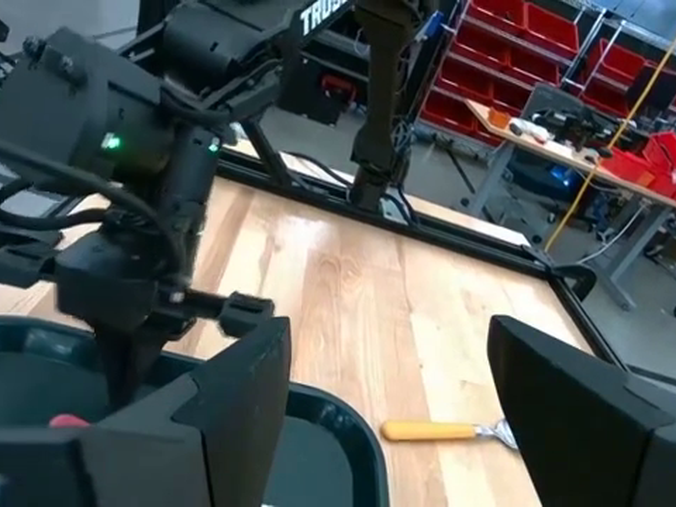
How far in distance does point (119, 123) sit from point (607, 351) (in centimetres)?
67.9

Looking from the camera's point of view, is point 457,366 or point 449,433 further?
point 457,366

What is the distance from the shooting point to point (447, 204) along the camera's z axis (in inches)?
124.28

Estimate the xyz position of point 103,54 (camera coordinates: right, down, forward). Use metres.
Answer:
(-0.113, -0.096, 0.220)

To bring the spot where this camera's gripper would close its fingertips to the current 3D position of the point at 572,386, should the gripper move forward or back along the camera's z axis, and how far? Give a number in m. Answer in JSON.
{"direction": "back", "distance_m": 0.037}

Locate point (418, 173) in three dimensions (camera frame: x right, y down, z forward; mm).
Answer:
(621, -608, 3494)

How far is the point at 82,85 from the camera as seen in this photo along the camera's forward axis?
211mm

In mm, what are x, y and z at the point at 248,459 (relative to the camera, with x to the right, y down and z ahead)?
(-15, 34, 75)

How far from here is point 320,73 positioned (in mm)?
3673

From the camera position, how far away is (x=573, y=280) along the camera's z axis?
2.618 feet

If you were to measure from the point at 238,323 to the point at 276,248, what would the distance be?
0.298m

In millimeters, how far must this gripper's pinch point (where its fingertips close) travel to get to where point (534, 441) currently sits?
39

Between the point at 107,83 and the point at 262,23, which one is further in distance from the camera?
the point at 262,23

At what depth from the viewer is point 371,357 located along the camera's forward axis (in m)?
0.481

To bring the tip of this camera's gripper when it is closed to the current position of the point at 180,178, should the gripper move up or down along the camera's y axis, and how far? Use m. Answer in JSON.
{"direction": "up", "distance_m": 0.065}

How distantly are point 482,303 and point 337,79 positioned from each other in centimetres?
339.8

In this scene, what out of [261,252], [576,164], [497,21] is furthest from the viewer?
[497,21]

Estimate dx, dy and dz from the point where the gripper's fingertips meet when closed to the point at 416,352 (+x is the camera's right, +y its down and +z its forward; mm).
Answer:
(76, 92, 402)

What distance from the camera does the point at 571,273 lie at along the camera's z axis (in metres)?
0.790

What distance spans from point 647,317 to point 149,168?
11.048ft

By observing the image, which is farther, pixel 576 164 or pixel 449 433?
pixel 576 164

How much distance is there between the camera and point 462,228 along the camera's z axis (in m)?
0.813

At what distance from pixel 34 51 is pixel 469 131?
4.442 meters

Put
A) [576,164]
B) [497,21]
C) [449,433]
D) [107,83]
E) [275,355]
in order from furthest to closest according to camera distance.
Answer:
1. [497,21]
2. [576,164]
3. [449,433]
4. [107,83]
5. [275,355]

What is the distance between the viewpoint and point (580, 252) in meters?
3.326

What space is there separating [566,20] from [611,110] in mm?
911

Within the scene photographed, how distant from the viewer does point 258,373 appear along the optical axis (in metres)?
0.078
